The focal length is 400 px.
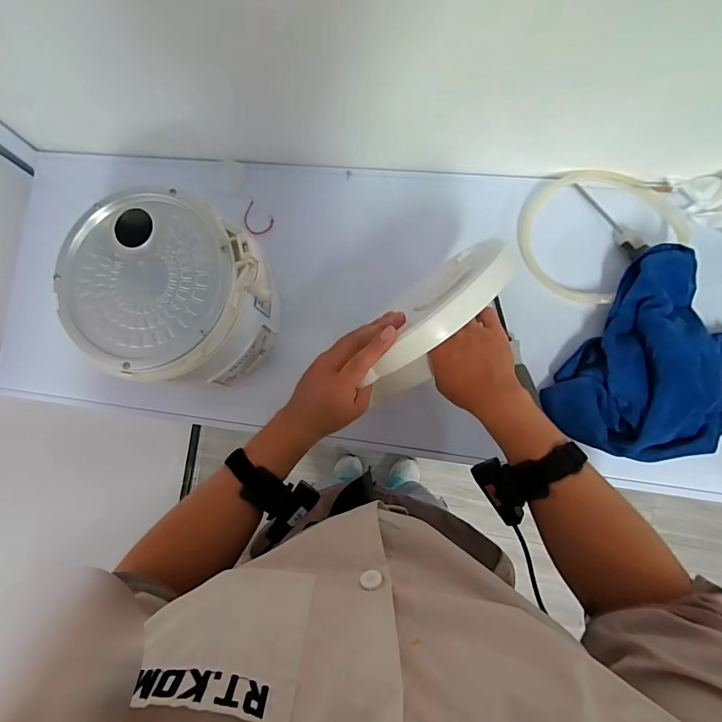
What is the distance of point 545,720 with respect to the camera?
18.4 cm

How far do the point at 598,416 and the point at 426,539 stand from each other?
0.32 meters

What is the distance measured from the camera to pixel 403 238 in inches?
23.15

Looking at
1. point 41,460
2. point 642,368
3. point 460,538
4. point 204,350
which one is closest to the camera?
point 204,350

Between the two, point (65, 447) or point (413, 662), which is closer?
point (413, 662)

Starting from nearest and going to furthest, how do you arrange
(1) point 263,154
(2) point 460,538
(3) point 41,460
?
(2) point 460,538 < (1) point 263,154 < (3) point 41,460

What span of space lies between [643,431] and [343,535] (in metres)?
0.39

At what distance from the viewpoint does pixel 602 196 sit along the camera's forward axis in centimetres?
58.0

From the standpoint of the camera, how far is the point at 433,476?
4.764ft

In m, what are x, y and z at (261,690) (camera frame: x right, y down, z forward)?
(-0.048, 0.158, 0.180)

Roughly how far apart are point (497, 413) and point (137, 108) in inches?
27.83

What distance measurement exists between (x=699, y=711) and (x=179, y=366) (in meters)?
0.45

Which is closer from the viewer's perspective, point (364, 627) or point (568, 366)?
point (364, 627)

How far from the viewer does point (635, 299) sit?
0.52m

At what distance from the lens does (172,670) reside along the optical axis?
182 mm

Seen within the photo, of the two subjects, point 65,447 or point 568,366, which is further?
point 65,447

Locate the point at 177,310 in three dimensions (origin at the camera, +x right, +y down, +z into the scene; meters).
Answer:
(-0.183, -0.049, 0.386)

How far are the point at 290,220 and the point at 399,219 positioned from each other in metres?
0.16

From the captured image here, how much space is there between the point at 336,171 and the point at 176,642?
0.59 m

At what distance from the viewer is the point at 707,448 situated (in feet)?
1.64

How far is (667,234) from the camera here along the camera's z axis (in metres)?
0.57

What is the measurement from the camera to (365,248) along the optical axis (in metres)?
0.59

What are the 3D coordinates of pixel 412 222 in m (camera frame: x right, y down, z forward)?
(0.069, -0.195, 0.590)
